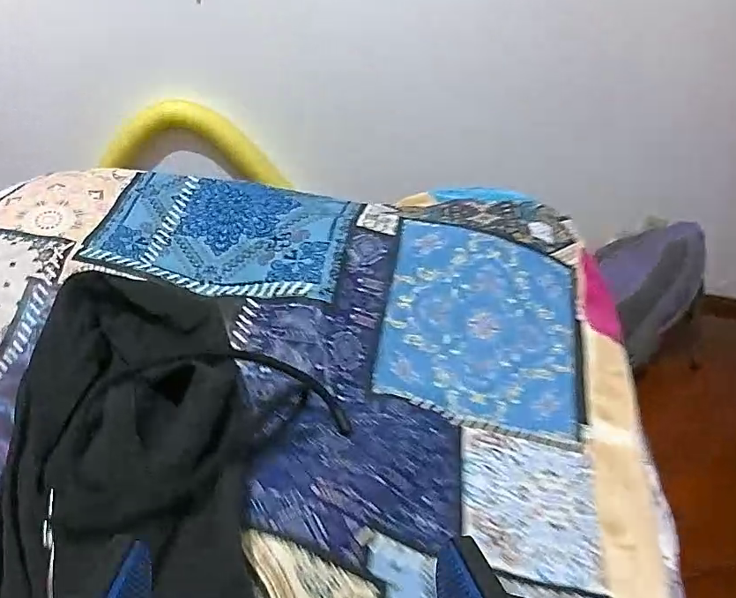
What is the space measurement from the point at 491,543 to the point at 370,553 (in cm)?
9.9

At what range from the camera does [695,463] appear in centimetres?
105.1

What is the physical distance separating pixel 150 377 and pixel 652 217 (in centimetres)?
143.0

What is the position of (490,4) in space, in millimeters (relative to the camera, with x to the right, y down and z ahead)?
(282, -650, 1046)

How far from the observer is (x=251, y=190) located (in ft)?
1.873

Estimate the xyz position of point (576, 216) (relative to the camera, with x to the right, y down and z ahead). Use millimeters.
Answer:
(552, -236, 1365)

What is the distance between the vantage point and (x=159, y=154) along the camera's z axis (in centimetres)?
116.5

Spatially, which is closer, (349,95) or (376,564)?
(376,564)

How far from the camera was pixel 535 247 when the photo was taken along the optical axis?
1.804ft

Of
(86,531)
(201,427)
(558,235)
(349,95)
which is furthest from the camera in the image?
(349,95)

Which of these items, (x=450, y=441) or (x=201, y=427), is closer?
(x=201, y=427)

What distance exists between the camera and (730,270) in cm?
146.4

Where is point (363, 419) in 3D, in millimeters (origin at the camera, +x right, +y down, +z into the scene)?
(-3, 90, 401)

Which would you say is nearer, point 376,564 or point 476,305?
point 376,564

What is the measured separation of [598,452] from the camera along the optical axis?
0.439 metres

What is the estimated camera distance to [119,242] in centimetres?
48.6

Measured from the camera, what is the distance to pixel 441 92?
1.169 m

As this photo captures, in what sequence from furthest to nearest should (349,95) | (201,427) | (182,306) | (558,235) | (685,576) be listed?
1. (349,95)
2. (685,576)
3. (558,235)
4. (182,306)
5. (201,427)

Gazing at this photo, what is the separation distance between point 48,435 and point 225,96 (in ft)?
3.320

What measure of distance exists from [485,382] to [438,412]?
0.063 metres

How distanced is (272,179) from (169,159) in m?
0.243

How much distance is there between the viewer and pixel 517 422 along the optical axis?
0.442m

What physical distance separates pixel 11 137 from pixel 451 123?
105.6 centimetres
